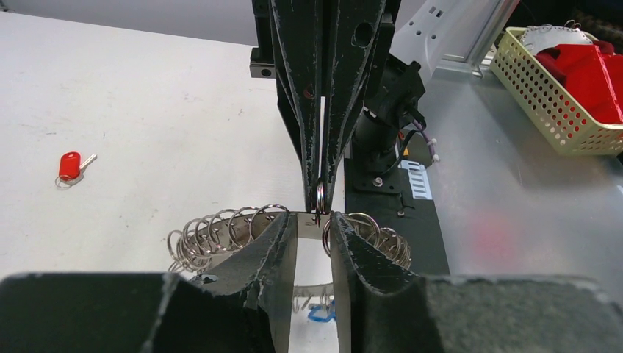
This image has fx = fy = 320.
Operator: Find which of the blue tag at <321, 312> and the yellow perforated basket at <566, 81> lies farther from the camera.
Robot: The yellow perforated basket.
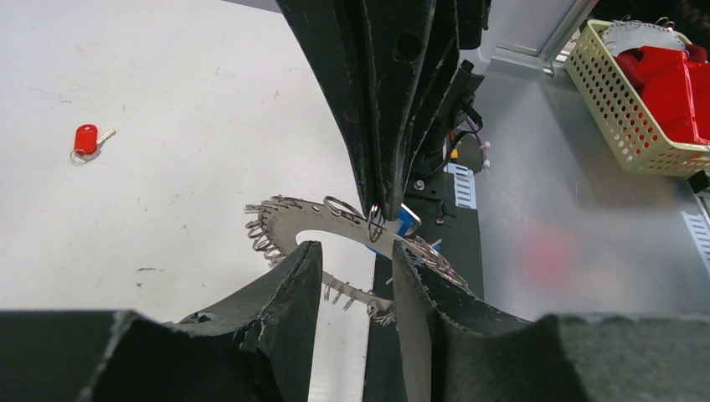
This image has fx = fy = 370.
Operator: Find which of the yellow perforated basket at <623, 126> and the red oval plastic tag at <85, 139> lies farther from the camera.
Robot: The yellow perforated basket.
